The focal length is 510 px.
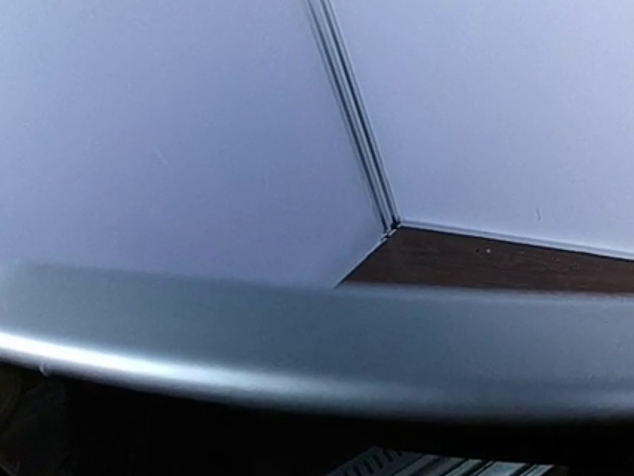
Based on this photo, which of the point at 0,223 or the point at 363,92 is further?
the point at 363,92

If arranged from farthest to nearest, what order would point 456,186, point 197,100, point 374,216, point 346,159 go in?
point 374,216
point 346,159
point 456,186
point 197,100

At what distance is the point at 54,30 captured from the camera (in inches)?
20.87

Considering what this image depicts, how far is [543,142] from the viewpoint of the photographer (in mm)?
658

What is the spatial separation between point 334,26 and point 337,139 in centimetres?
20.0

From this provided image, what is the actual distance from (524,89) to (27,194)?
660 mm

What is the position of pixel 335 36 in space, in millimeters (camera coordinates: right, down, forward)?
(27, -344, 818)

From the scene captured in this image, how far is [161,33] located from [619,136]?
24.75 inches

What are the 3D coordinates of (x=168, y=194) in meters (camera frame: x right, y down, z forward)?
(-0.204, -0.060, 0.674)

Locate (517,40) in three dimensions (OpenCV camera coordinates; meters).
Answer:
(0.264, -0.268, 0.607)

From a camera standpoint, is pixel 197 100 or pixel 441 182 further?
pixel 441 182

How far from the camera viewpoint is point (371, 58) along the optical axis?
803mm

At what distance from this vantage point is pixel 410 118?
2.676ft

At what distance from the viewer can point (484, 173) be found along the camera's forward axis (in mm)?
764

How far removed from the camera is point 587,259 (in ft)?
2.137

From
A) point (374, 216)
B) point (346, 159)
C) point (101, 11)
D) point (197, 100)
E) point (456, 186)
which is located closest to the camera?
point (101, 11)

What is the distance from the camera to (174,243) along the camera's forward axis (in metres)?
0.689

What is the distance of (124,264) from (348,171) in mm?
440

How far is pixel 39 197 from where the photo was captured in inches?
21.71

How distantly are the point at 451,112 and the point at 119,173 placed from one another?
1.622 ft

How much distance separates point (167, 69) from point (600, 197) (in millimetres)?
630

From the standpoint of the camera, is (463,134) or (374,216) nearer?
(463,134)

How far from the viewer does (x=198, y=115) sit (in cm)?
69.0
